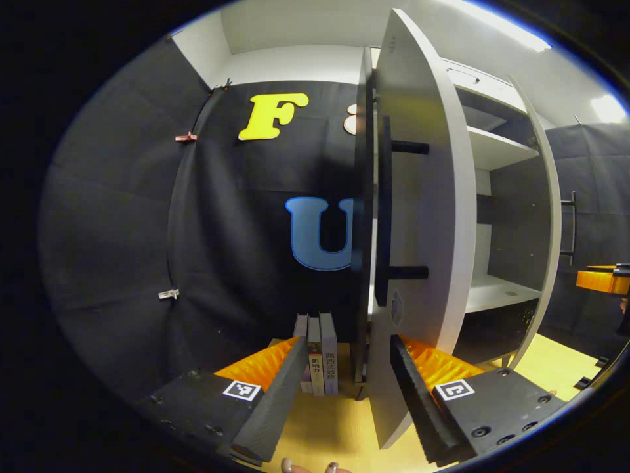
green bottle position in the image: not in the image
the spot at x=502, y=319 observed depth (centimetres): 43.4
